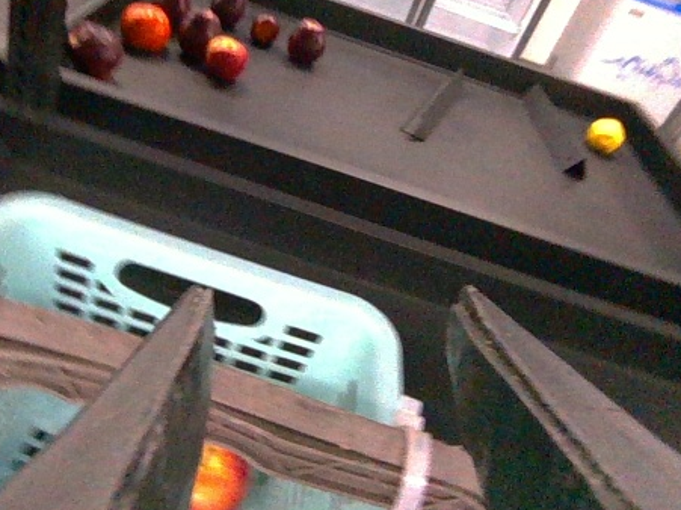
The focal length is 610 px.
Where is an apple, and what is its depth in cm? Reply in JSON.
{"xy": [305, 43], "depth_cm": 122.5}
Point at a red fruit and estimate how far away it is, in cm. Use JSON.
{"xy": [225, 61], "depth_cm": 106.4}
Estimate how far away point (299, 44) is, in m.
1.231
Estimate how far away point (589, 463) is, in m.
0.064
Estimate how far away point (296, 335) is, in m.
0.438
